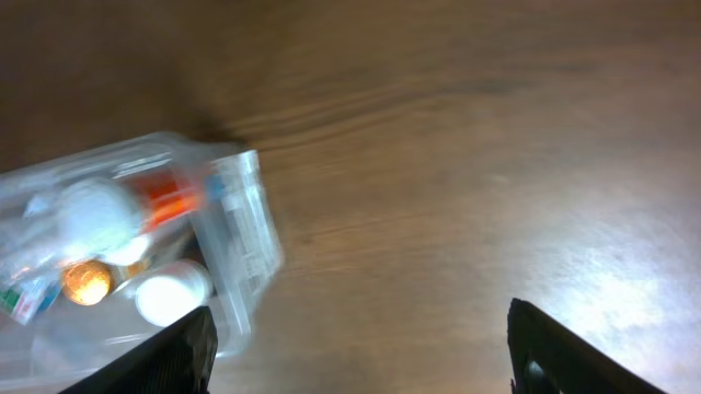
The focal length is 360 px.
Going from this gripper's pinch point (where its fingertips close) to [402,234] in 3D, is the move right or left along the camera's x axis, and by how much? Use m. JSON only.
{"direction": "right", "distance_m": 0.043}

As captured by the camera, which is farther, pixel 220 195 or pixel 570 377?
pixel 220 195

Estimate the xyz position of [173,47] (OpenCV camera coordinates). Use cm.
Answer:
(-13.4, -11.4, 27.2)

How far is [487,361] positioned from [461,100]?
209mm

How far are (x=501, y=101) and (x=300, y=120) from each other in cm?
14.3

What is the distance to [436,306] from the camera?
0.28 metres

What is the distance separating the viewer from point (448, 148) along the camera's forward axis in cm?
25.4

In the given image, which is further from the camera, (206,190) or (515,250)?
(515,250)

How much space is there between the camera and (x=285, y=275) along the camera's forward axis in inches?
11.80

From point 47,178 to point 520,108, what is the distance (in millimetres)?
295

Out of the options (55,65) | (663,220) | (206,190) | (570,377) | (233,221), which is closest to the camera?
(570,377)

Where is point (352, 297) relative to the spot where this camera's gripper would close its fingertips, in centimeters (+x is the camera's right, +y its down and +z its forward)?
(0.4, 4.9, 19.9)

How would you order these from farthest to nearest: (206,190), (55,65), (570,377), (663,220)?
(55,65)
(663,220)
(206,190)
(570,377)

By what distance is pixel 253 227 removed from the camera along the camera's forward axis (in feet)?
0.82

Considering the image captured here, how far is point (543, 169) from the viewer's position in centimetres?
24.7

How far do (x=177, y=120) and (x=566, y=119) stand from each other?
28.8 cm

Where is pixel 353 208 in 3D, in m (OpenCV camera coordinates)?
(0.005, 0.010, 0.277)

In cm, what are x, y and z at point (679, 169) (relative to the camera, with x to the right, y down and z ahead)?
(22.0, -1.8, 23.3)

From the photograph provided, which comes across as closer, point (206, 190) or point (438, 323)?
point (206, 190)

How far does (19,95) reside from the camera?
0.998 ft

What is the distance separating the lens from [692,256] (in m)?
0.24

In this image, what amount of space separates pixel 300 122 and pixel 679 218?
272mm

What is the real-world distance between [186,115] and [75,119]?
0.11 metres

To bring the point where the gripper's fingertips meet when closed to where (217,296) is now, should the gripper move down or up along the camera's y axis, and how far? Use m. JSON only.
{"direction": "down", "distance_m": 0.024}

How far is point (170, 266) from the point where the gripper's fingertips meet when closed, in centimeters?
13.2

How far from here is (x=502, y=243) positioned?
264 mm

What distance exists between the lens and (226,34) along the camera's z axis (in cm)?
26.2
